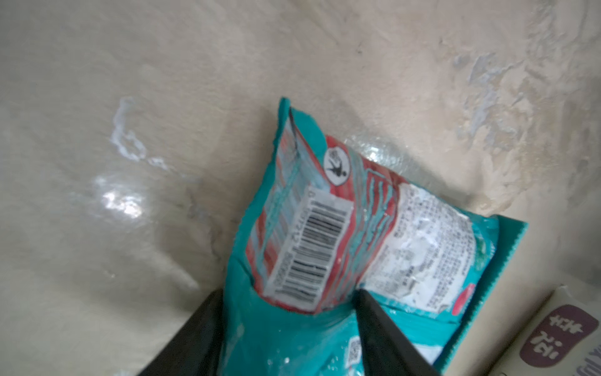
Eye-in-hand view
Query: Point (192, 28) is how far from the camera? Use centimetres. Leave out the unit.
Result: 6.3
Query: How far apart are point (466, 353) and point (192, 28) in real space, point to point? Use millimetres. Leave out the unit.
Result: 285
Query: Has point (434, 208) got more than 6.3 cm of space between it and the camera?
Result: Yep
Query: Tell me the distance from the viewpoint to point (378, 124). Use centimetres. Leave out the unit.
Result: 9.1
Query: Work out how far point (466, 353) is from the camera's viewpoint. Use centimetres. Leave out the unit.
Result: 18.3
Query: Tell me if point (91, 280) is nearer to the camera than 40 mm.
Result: Nope
